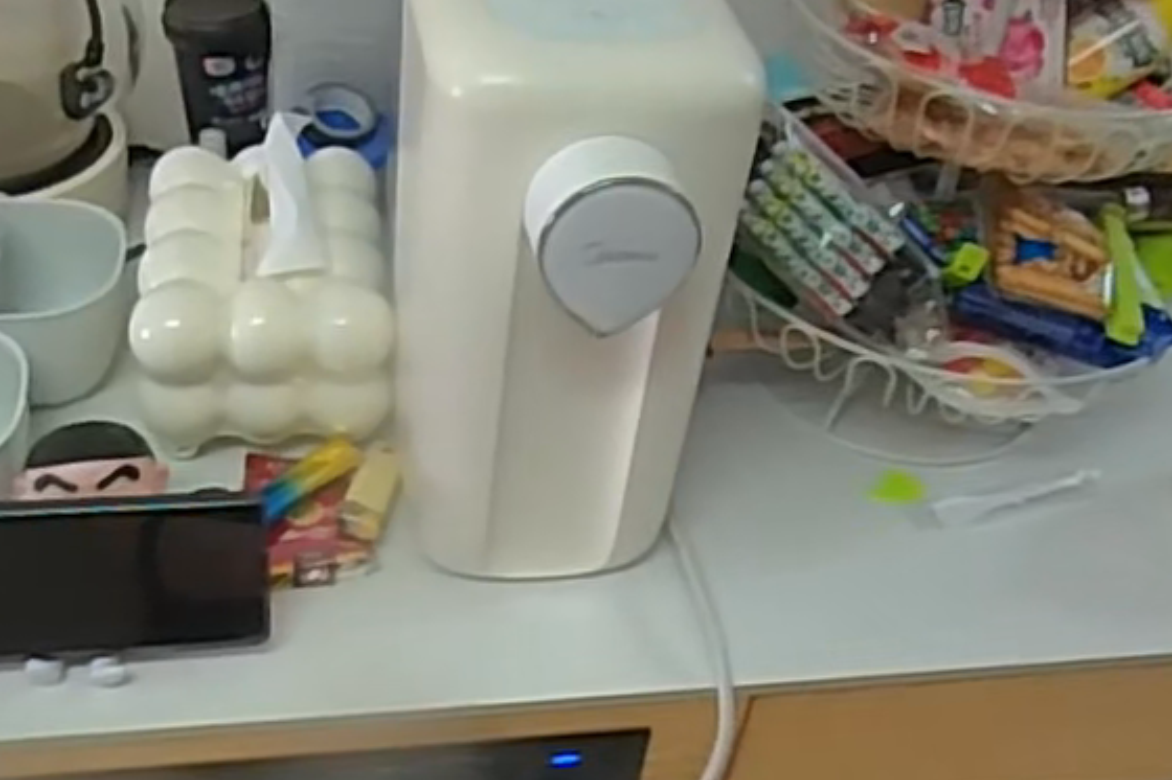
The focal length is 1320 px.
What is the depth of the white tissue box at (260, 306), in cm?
75.8
